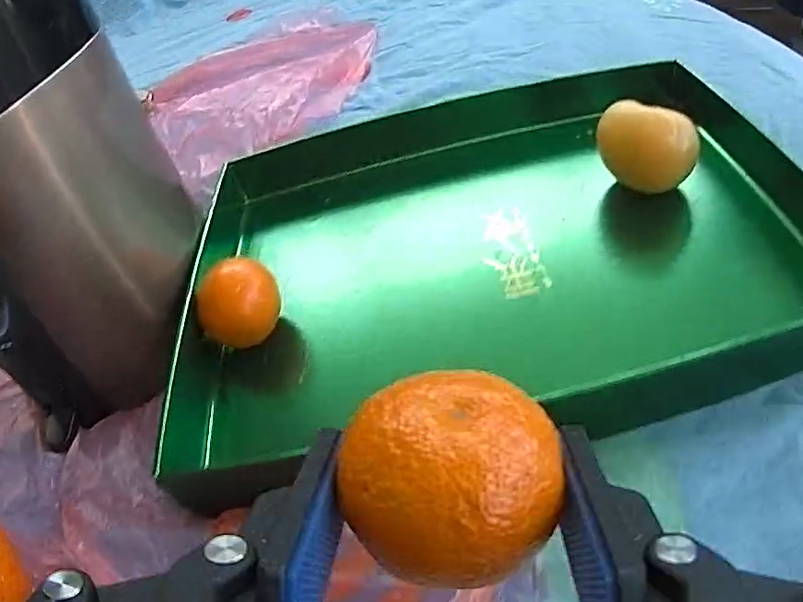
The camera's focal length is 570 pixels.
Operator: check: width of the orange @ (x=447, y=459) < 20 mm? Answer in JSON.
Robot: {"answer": false}
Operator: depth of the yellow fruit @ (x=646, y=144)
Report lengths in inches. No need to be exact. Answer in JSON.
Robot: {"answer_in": 10}
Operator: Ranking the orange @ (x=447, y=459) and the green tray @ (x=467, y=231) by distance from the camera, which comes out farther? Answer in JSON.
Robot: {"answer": "green tray"}
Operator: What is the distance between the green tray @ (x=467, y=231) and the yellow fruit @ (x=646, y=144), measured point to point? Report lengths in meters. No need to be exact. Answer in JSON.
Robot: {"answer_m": 0.10}
